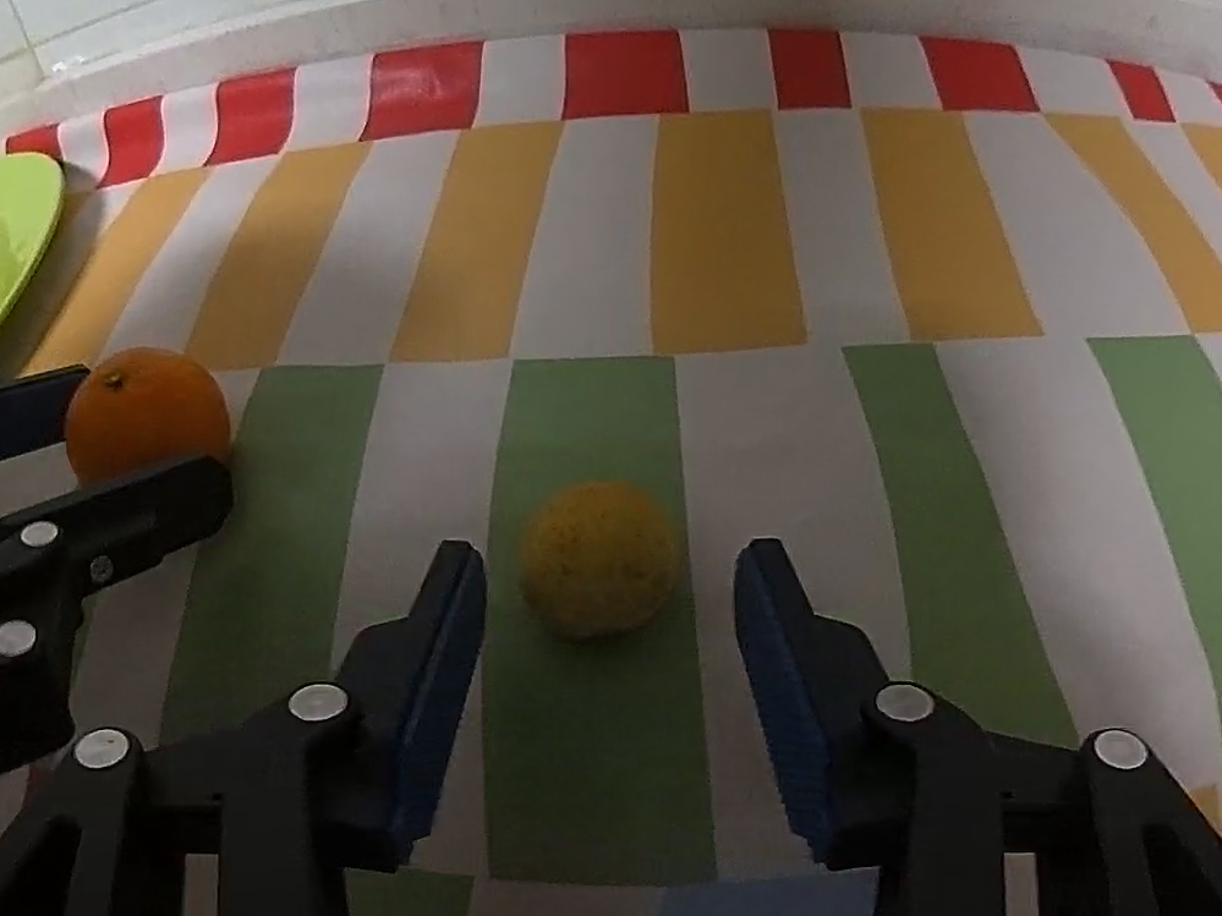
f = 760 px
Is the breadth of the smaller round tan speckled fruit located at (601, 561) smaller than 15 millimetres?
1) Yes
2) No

2

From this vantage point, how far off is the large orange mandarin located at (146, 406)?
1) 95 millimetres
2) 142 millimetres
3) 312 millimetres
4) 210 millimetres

2

